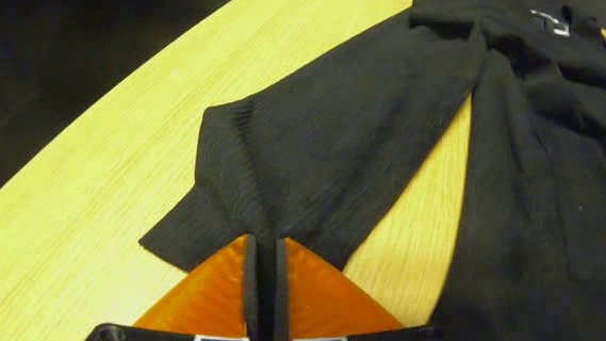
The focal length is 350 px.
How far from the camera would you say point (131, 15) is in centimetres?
56.0

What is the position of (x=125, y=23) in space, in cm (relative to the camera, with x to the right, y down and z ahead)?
(-35.8, -32.1, 54.9)

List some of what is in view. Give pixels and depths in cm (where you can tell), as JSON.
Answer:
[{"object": "black button-front garment", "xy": [582, 197]}, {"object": "yellow wooden table", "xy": [102, 187], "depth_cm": 15.8}]

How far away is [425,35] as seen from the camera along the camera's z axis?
269 millimetres

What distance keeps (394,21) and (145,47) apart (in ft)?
1.96

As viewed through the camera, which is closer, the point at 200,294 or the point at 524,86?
the point at 200,294

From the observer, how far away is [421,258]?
0.15m

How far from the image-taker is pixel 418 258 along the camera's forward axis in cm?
15.1

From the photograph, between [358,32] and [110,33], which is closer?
[358,32]

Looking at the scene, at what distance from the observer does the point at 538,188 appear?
0.564ft

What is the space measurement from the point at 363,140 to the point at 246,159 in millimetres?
67

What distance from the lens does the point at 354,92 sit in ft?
0.70

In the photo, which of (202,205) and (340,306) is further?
(202,205)

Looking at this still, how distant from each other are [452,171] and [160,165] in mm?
164

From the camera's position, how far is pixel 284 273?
0.371ft

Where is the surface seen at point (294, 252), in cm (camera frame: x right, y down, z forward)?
(-0.3, 3.6, 12.8)

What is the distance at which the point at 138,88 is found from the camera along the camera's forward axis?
0.21 meters

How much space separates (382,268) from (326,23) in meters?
0.25
